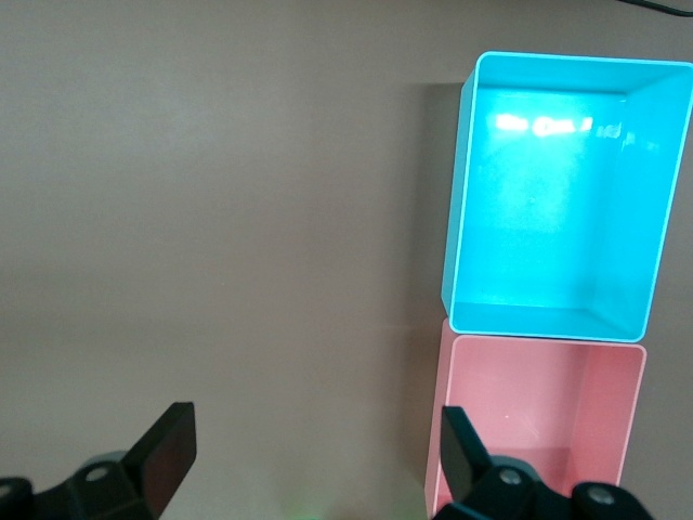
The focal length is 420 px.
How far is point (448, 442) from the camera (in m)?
0.14
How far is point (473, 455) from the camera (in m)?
0.12
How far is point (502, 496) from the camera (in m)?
0.10
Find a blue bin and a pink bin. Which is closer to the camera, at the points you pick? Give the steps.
Blue bin: pixel (569, 152), depth ≈ 56.4 cm
Pink bin: pixel (549, 403), depth ≈ 63.2 cm
Comparison: 56.4 < 63.2
Answer: blue bin
